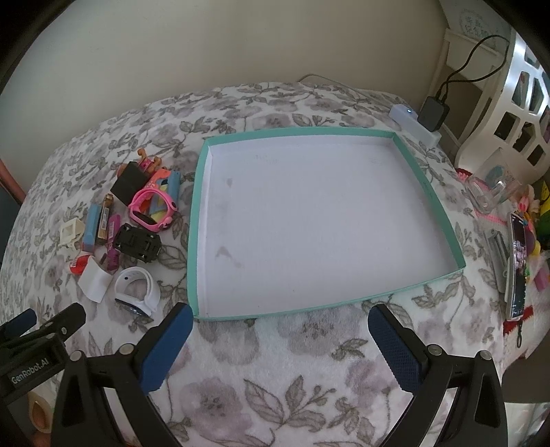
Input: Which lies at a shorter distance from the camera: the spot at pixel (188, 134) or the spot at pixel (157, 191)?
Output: The spot at pixel (157, 191)
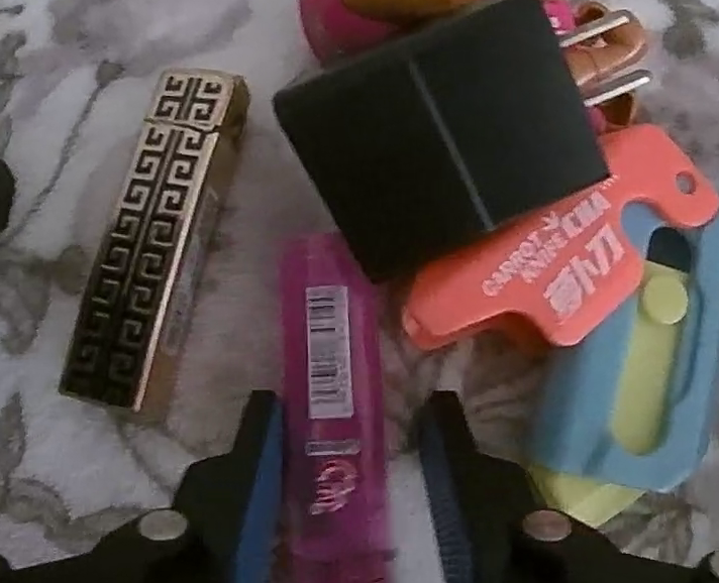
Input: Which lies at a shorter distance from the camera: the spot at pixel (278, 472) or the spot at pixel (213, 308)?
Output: The spot at pixel (278, 472)
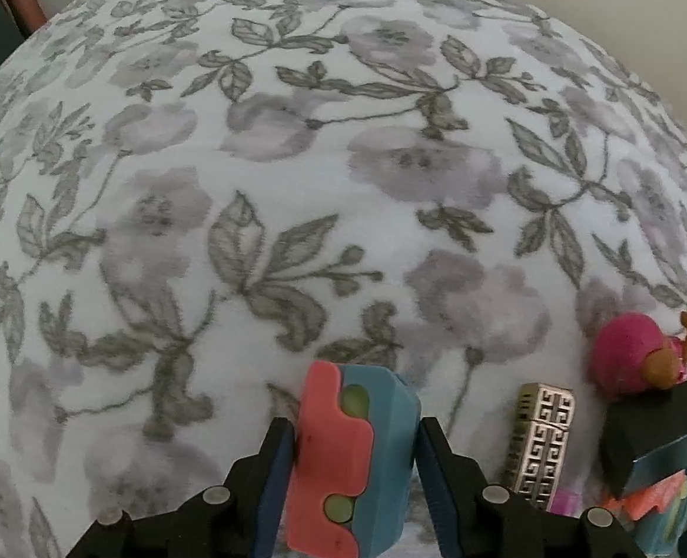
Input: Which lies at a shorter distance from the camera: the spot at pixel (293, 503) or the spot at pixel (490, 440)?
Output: The spot at pixel (293, 503)
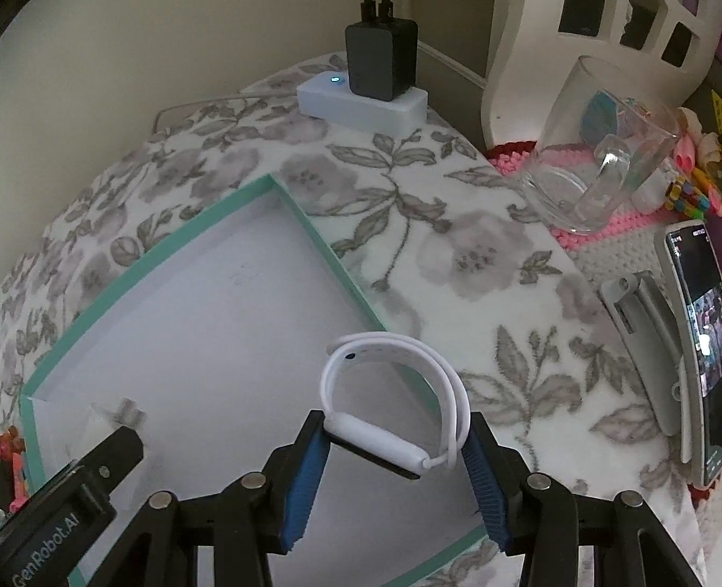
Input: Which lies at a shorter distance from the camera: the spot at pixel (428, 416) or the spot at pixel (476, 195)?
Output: The spot at pixel (428, 416)
